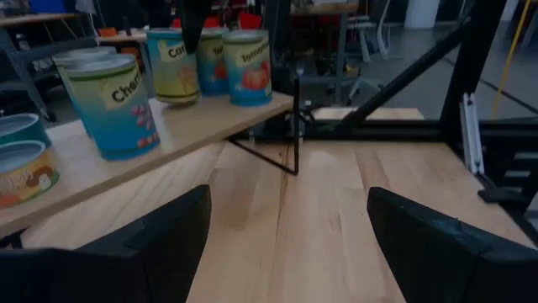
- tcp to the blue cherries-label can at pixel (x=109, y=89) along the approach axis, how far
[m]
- Looks like 0.171m.
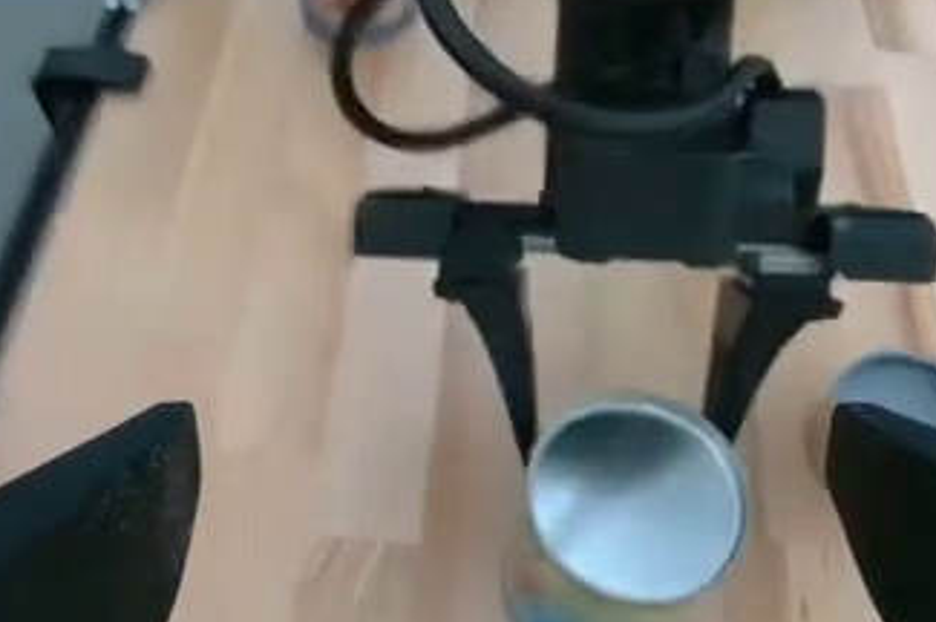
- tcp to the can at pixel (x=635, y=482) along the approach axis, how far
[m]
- Looks like 0.149m.
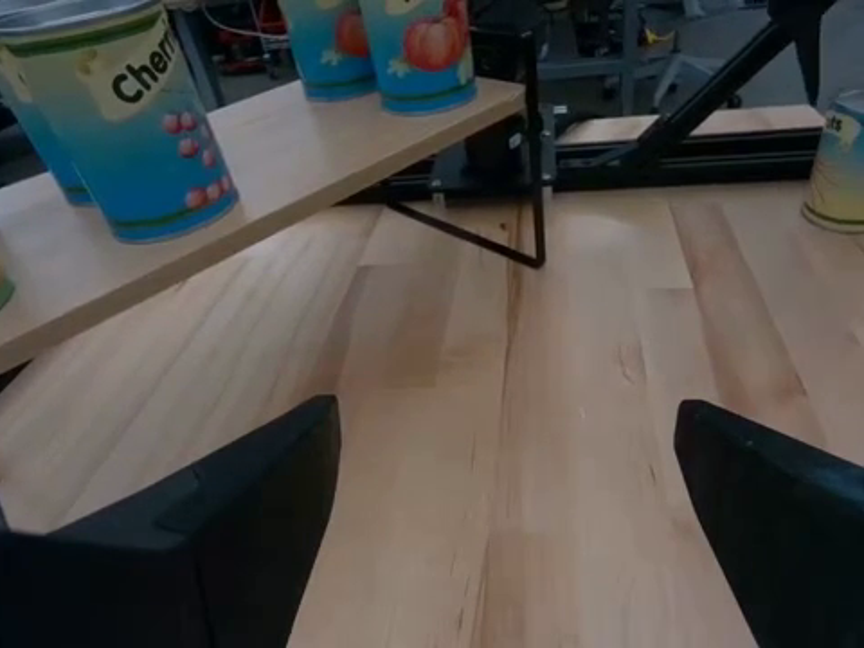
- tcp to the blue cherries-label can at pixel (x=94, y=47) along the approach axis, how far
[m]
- Looks like 0.165m.
